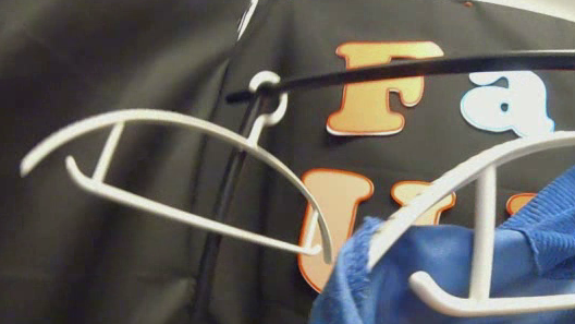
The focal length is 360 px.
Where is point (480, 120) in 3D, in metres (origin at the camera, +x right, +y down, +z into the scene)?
(0.425, -0.114, 0.687)

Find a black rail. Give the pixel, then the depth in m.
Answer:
(494,62), 0.230 m

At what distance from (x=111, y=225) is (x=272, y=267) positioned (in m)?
0.364

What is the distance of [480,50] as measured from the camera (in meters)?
0.771

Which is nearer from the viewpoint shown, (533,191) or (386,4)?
(533,191)

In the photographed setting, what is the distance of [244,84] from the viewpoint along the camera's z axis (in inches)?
36.72

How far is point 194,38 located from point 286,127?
0.373 meters

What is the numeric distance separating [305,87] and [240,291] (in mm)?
593

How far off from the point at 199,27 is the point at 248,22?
247 mm

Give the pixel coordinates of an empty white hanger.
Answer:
(158, 126)

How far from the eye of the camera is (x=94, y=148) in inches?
23.15

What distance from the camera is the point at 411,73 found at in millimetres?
281

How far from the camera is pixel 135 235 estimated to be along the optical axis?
2.268 ft

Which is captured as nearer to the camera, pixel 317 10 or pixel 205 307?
pixel 205 307

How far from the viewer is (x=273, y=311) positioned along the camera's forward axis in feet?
2.304

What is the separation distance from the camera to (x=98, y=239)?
59.0 centimetres

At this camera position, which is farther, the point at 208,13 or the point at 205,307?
the point at 208,13

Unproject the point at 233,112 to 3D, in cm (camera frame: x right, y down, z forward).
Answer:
(-14.7, -14.8, 91.8)

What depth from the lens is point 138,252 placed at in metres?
0.695
